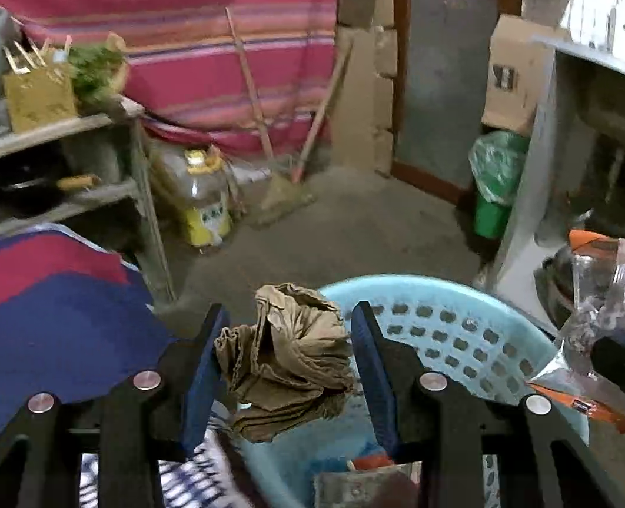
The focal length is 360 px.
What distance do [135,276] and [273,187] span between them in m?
0.984

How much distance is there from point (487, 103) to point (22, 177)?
1454mm

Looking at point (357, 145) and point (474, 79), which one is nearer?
point (474, 79)

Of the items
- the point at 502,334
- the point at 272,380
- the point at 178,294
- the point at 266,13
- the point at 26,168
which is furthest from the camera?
the point at 266,13

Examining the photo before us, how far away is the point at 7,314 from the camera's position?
9.38 inches

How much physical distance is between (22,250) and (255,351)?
0.371 metres

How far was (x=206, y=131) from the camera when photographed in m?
1.216

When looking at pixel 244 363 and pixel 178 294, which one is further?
pixel 178 294

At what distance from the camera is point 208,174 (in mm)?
1056

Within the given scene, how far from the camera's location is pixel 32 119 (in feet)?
1.780

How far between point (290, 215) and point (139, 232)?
2.019ft

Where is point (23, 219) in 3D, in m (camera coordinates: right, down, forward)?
(-0.649, -0.063, 0.628)

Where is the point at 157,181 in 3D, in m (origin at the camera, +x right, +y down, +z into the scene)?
(-0.474, -0.219, 1.028)

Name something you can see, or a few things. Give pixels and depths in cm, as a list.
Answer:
- red-and-blue cloth (12, 302): 25.0 cm
- oil bottle (203, 202): 107.2 cm
- crumpled brown paper wad (289, 367): 10.2 cm
- green bin (495, 185): 90.9 cm
- light blue perforated basket (459, 320): 31.1 cm
- shelf (12, 167): 60.1 cm

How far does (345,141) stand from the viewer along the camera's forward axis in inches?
65.78

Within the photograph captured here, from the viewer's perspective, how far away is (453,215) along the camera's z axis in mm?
1449

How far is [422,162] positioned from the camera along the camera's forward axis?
1.559 m

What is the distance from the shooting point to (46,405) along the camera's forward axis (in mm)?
60
